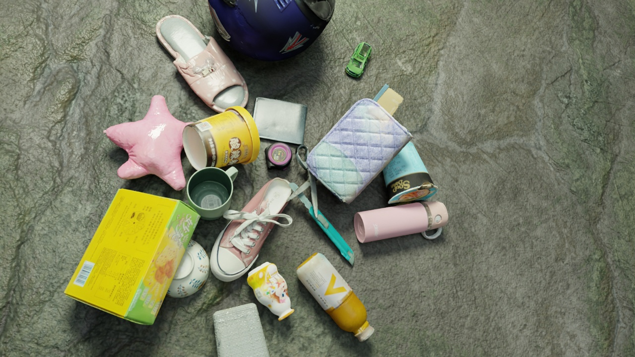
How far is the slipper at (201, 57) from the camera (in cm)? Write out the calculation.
Opposite edges: (167, 15), (235, 106)
Real size across the view ≈ 24.6 cm
Size in the image = √((235 - 167)² + (106 - 15)²) = 114 px
Focal length ≈ 460 px
Depth = focal length × real size / size in the image = 460 × 24.6 / 114 = 99.3 cm
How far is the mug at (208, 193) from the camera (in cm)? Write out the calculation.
Opposite edges: (211, 167), (211, 220)
Real size across the view ≈ 10.3 cm
Size in the image = 220 - 167 = 53 px
Depth = focal length × real size / size in the image = 460 × 10.3 / 53 = 89.4 cm
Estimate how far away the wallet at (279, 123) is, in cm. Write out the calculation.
Opposite edges: (252, 116), (305, 125)
Real size across the view ≈ 11.8 cm
Size in the image = √((305 - 252)² + (125 - 116)²) = 54 px
Depth = focal length × real size / size in the image = 460 × 11.8 / 54 = 100.5 cm
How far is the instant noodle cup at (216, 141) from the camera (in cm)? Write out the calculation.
Opposite edges: (182, 137), (259, 137)
Real size across the view ≈ 15.2 cm
Size in the image = 259 - 182 = 77 px
Depth = focal length × real size / size in the image = 460 × 15.2 / 77 = 90.8 cm
